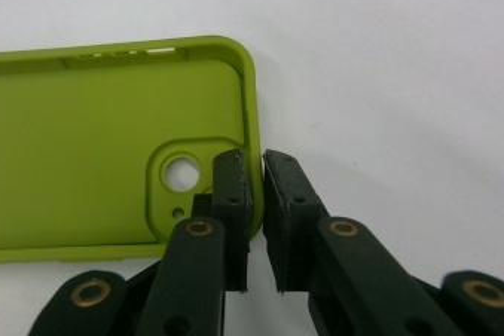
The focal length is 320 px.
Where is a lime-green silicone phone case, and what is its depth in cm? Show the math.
Location: (54, 130)
Edges: (73, 48), (89, 260)
Size in pixels = √((89 - 73)² + (260 - 48)²) = 213 px
Physical size ≈ 6.9 cm
Depth = focal length × physical size / size in pixels = 320 × 6.9 / 213 = 10.4 cm
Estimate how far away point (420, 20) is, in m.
0.139
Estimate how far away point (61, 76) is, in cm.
11.4
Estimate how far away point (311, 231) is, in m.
0.075
